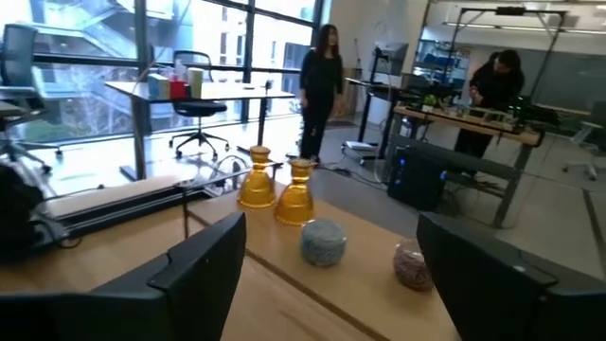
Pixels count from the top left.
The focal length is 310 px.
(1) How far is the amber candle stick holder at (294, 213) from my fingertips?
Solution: ~0.374 m
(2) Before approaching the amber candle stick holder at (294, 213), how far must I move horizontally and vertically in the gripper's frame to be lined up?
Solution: 0.035 m left, 0.173 m down
